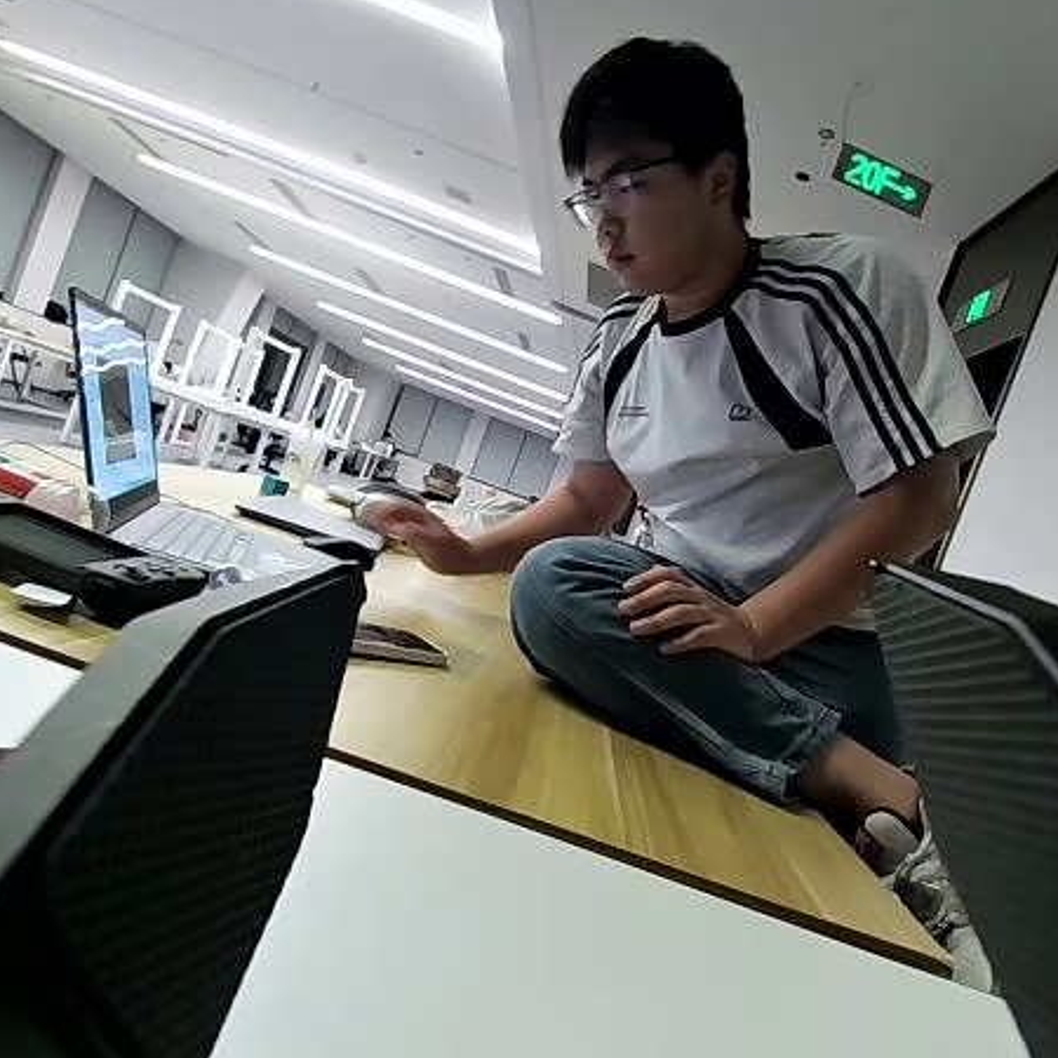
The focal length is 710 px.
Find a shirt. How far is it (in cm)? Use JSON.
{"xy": [753, 414], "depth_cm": 86.2}
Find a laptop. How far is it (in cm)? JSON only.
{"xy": [125, 424], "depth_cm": 80.2}
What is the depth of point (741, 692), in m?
0.725
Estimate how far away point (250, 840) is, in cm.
7.7
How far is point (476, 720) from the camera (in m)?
0.586
